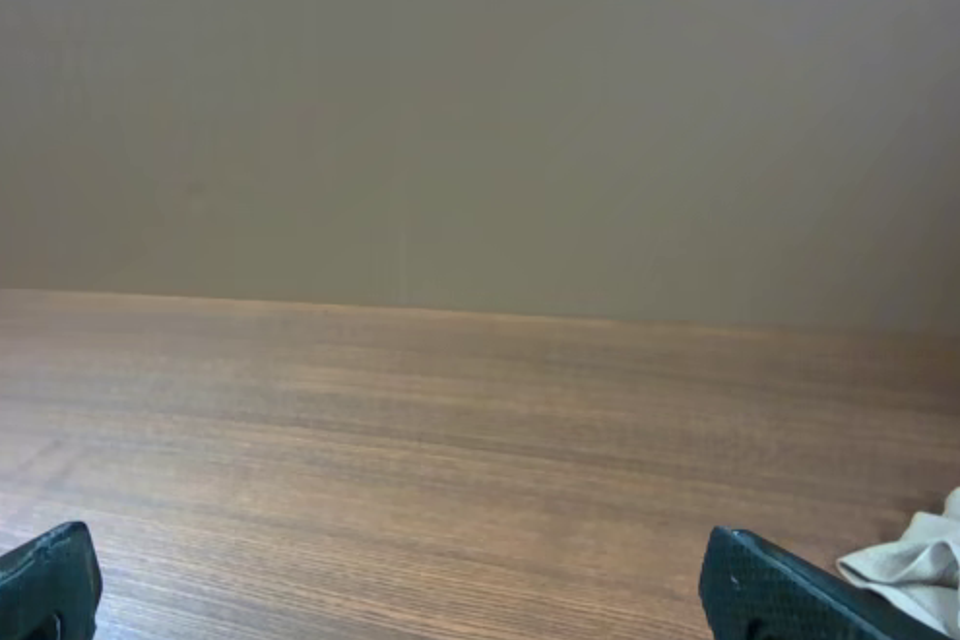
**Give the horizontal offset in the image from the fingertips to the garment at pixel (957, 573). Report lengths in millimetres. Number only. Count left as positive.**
-248

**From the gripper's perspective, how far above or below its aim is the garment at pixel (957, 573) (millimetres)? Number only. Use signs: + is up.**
-151

